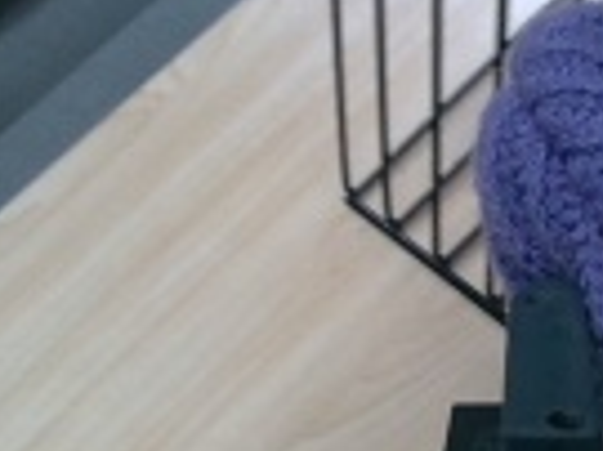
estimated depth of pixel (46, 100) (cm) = 166.9
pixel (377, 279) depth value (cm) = 40.1
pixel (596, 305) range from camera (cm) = 9.8
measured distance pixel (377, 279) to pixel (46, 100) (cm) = 135.0
